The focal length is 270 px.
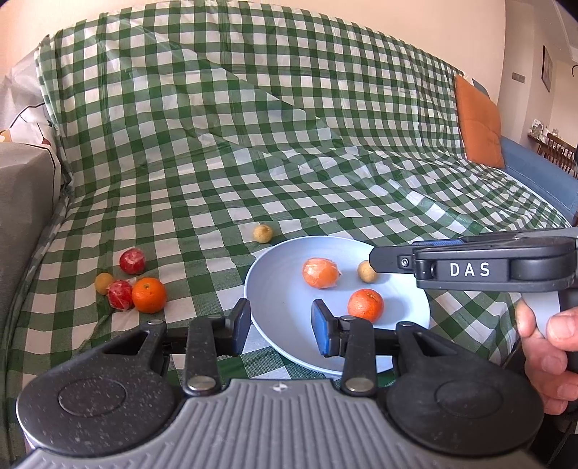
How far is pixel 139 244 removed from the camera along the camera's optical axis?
1.117 ft

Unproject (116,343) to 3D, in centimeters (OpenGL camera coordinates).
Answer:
(-5.4, -3.4, -7.1)

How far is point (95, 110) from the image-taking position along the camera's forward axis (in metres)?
0.42

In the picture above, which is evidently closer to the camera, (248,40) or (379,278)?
(379,278)

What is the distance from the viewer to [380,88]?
2.338 ft

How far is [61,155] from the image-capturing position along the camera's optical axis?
38.2 centimetres

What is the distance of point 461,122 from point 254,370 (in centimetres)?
124.5

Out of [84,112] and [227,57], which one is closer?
[84,112]

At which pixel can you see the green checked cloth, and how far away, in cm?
[252,137], 58.2 cm

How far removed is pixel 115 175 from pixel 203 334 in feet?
1.77

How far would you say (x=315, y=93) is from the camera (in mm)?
641

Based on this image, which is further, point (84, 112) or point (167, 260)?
point (84, 112)

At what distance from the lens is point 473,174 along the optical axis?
28.76 inches

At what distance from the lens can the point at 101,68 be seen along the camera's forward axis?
0.40 metres

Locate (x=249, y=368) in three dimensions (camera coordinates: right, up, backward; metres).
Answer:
(-0.029, -0.113, -0.217)

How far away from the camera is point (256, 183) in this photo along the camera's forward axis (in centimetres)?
52.5

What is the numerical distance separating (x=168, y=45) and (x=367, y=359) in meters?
0.66

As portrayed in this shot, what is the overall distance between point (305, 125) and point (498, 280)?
622 millimetres

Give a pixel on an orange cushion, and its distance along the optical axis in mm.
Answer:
(477, 122), 909 mm
